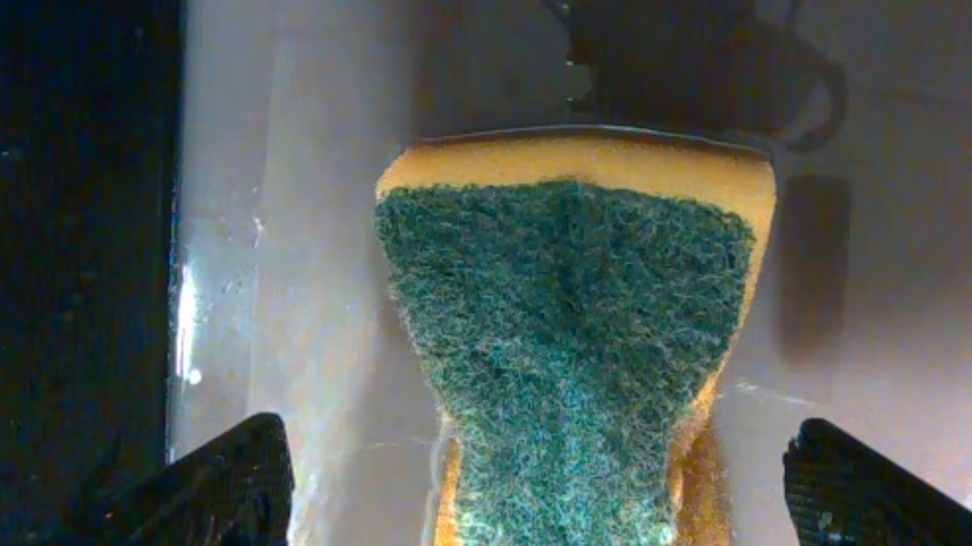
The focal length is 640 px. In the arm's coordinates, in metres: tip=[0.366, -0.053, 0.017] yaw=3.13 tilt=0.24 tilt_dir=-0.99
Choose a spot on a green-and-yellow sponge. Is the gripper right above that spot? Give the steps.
Green-and-yellow sponge: at (564, 361)
Where the gripper would land: (533, 449)
Offset right in the image ≈ 0.005 m
Offset up in the image ≈ 0.017 m
Image right, in the arm's axes = (cos(yaw), sin(yaw)) = (cos(3.13), sin(3.13)) = (-1.000, 0.012)
Image up, in the arm's axes = (-sin(yaw), cos(yaw)) = (-0.012, -1.000)
Move = offset right × image right + offset up × image up = 0.005 × (-1.000, 0.012) + 0.017 × (-0.012, -1.000) = (-0.005, -0.017) m
Target = tip + move = (0.366, -0.053) + (-0.005, -0.017) = (0.361, -0.070) m
Distance to move = √((-0.005)² + (-0.017)²) = 0.018 m
Lined up (within 0.02 m)? 0.018 < 0.02, so yes
